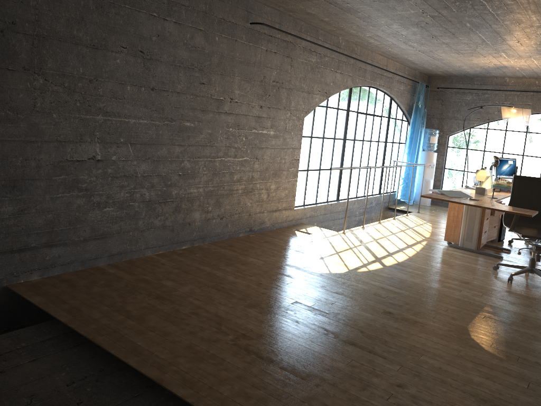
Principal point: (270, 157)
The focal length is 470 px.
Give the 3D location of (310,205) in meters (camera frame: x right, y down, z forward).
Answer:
(0.55, 0.65, 6.38)

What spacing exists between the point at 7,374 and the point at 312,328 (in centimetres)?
172

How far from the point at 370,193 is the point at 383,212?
1901cm

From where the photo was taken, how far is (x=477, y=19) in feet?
15.3

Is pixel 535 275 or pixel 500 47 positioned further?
pixel 500 47

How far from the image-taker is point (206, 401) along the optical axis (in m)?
2.13

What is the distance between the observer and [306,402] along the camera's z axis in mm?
2201

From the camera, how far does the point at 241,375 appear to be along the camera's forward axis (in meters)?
2.37

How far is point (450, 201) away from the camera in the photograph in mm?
4367

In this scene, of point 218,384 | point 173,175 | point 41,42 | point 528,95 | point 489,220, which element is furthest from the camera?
point 528,95

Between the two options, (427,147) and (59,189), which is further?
(427,147)

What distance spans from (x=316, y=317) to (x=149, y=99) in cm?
220

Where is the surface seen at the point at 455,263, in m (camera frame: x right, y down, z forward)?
(1.98, 1.13, 4.99)

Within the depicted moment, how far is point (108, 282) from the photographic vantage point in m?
3.43

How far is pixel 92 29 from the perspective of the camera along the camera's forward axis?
344cm

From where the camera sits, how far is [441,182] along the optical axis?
912cm

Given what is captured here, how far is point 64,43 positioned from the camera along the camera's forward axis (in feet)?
10.8

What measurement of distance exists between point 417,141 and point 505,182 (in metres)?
2.84

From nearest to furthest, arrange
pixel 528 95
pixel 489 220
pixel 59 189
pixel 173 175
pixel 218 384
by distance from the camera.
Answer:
pixel 218 384 → pixel 59 189 → pixel 173 175 → pixel 489 220 → pixel 528 95

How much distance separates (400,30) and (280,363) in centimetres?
422

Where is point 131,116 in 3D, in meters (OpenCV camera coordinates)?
(-1.14, -0.34, 3.81)

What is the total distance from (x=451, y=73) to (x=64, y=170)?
7.31 metres

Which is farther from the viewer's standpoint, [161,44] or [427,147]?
[427,147]
